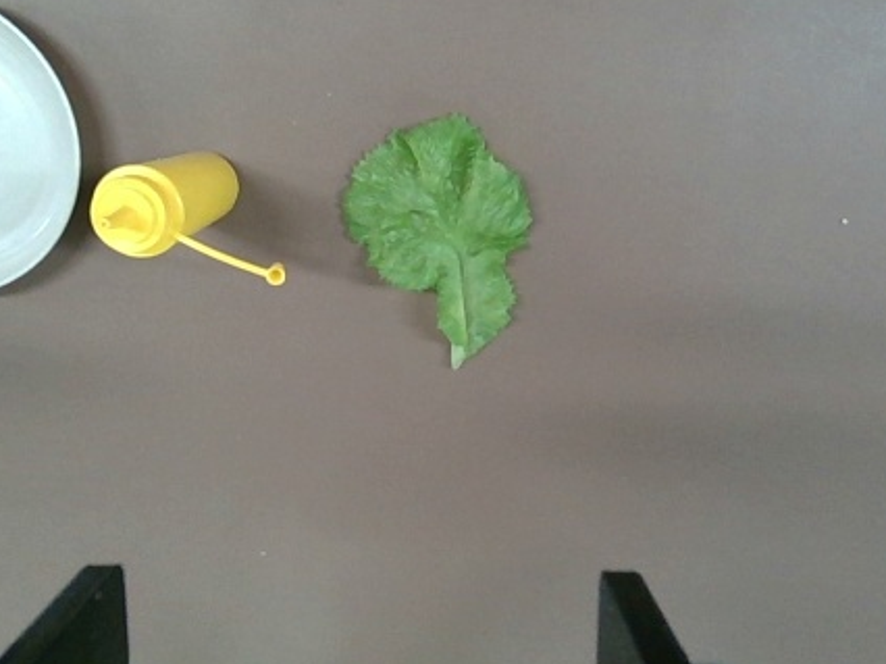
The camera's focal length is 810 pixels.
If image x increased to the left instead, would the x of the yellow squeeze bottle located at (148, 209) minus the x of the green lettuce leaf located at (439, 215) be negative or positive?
positive
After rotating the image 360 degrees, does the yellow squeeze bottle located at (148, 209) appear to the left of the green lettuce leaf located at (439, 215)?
yes
